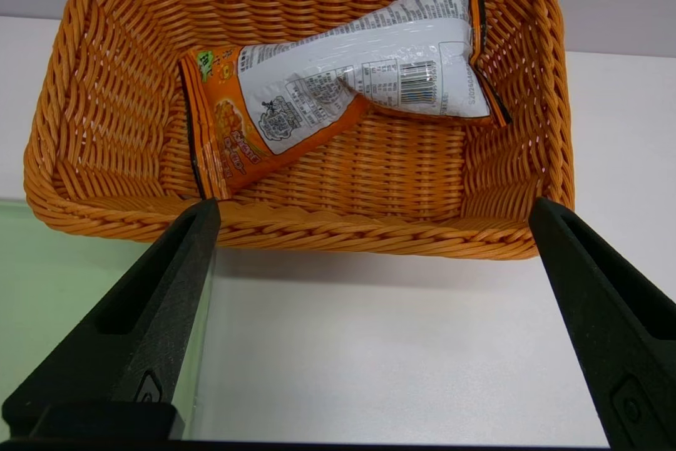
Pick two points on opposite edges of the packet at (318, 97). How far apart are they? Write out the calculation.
Real size ~ 19.4 cm
Endpoints: (188, 129), (475, 60)
Size in pixels = sqrt((475 - 188)**2 + (129 - 60)**2) = 295 px
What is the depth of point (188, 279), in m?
0.094
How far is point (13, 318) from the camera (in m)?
0.279
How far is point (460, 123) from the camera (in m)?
0.301
